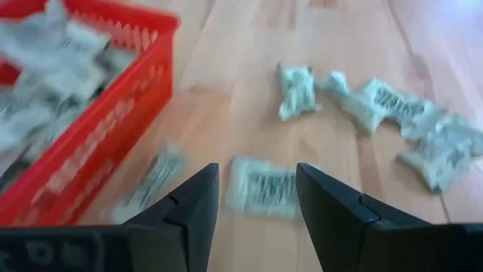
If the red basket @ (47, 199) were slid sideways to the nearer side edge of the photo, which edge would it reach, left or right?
Left

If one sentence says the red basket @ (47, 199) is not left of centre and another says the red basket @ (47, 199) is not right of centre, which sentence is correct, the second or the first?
The second

